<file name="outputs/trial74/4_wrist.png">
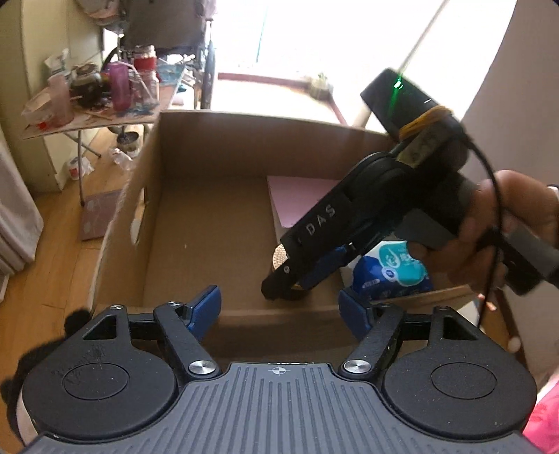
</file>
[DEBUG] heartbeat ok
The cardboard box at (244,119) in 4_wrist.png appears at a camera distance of 32.5 cm.
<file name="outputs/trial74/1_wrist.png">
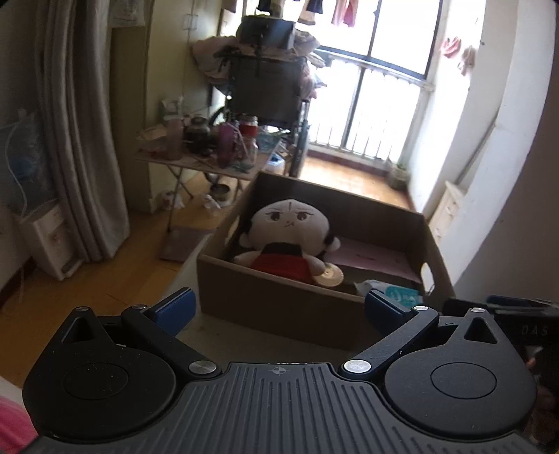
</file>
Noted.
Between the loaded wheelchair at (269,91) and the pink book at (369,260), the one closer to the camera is the pink book.
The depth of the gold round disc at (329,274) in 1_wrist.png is 40.3 cm.
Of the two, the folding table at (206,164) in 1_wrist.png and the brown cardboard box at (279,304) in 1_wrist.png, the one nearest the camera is the brown cardboard box.
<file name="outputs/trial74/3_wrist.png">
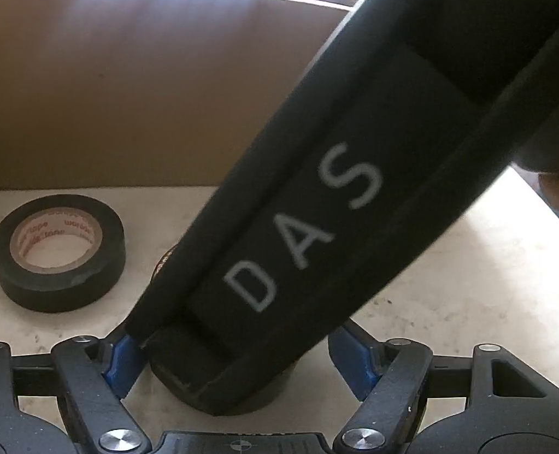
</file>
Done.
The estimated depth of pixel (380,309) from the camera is 20.2 cm.
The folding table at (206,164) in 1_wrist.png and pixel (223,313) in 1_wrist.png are 73.3 cm apart.
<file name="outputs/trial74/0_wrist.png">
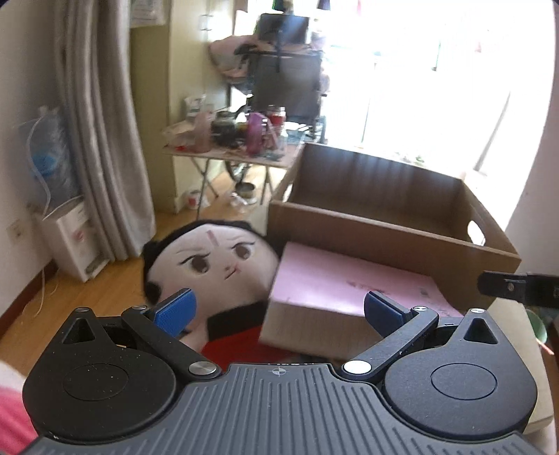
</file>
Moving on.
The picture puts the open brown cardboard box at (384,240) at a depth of 27.5 cm.
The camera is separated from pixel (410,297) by 23.5 cm.
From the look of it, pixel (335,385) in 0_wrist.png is 5.3 cm from the camera.
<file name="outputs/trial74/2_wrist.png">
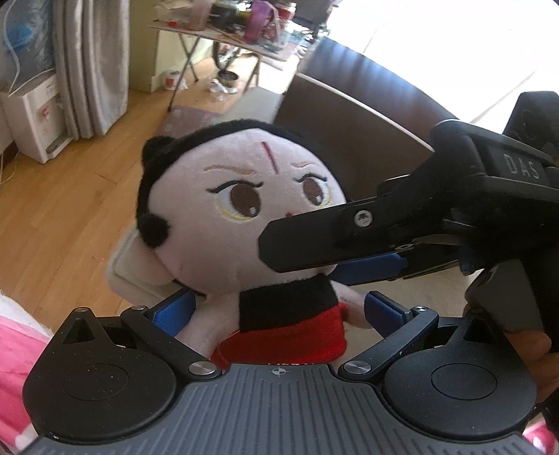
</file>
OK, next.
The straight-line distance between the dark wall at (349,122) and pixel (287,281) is 17.3 cm.
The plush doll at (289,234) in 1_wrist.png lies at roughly 39.7 cm from the camera.
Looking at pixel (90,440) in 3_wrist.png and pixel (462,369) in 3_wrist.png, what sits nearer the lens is pixel (90,440) in 3_wrist.png.
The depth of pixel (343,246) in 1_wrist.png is 51.7 cm.
